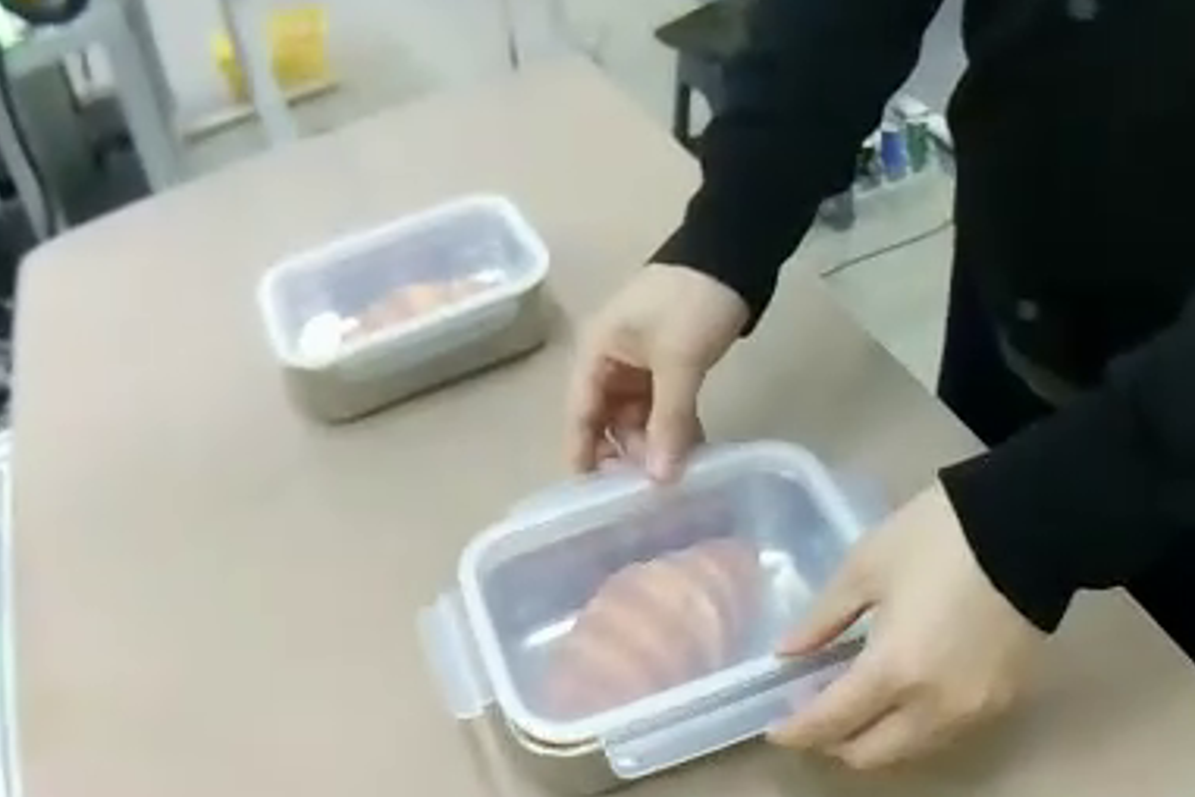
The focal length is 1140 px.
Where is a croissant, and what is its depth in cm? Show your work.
Location: (663, 625)
Endpoints: (554, 658), (759, 590)
Apparent span = sqrt((759 - 554)^2 + (658 - 590)^2) = 216 px
Real span: about 10.9 cm
Depth = focal length * real span / apparent span = 1140 * 10.9 / 216 = 57.5 cm
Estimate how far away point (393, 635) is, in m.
0.596
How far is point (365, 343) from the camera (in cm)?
68.7
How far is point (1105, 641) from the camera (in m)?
0.572
